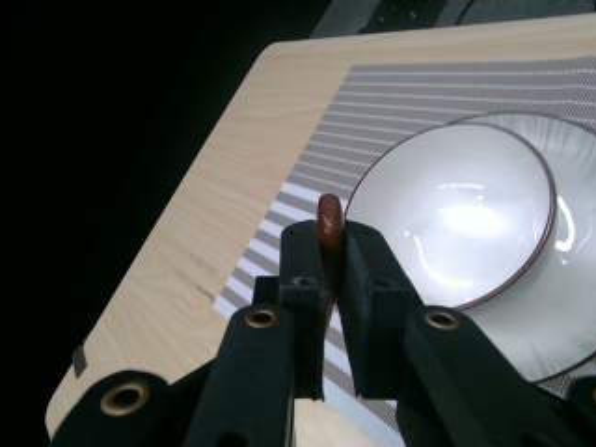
**Tell me the distance between the surface at (542,367) and the surface at (351,121). Measure in millimeters.**
273 mm

**Judge whether the surface at (267,190) lies more than 200 mm away from the camera.**
yes

**Give a pixel on a bowl, and its distance along the optical axis in millimeters.**
(451,215), 259 mm

